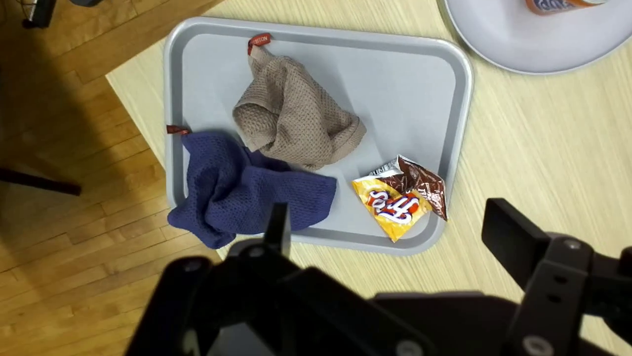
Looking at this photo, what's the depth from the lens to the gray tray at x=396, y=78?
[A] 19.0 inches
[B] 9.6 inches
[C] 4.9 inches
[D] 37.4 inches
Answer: [A] 19.0 inches
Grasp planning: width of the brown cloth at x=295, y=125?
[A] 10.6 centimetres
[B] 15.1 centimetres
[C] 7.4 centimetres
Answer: [A] 10.6 centimetres
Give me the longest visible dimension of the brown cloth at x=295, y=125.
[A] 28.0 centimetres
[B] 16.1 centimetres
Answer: [B] 16.1 centimetres
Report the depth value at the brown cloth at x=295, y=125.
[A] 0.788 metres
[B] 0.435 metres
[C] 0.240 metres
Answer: [B] 0.435 metres
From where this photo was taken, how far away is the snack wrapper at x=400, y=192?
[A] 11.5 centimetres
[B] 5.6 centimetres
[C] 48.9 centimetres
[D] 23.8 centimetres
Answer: [C] 48.9 centimetres
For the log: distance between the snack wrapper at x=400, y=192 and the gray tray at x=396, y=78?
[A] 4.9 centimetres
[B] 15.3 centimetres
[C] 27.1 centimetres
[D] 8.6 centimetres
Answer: [B] 15.3 centimetres
